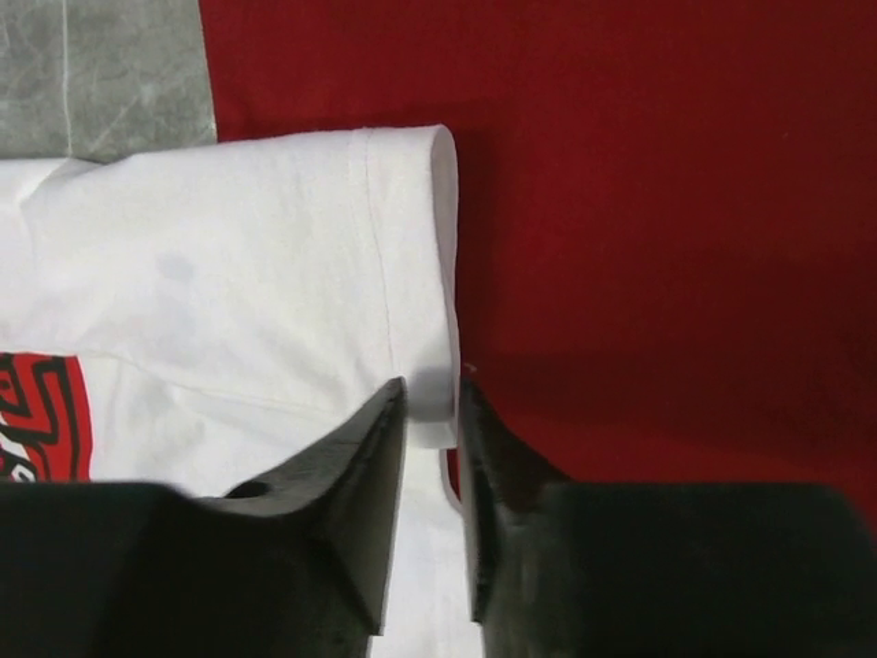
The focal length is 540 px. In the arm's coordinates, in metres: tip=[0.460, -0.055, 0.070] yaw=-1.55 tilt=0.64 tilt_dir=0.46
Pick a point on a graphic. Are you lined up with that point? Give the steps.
Graphic: at (44, 403)
Spot straight below the gripper: (429, 393)
Gap right in the picture ~ -0.244 m
Gap up in the picture ~ -0.063 m
Picture right, in the arm's axes = (cos(yaw), sin(yaw)) = (cos(-1.55), sin(-1.55)) = (0.021, -1.000)
Picture up, in the arm's axes = (-sin(yaw), cos(yaw)) = (1.000, 0.021)
Move = gap right * picture right + gap up * picture up = -0.244 * (0.021, -1.000) + (-0.063) * (1.000, 0.021) = (-0.068, 0.243) m
New position = tip + move = (0.460, -0.055) + (-0.068, 0.243) = (0.392, 0.188) m
Distance to move = sqrt((-0.068)**2 + 0.243**2) = 0.252 m
Lined up (within 0.02 m)? 0.252 >= 0.02, so no
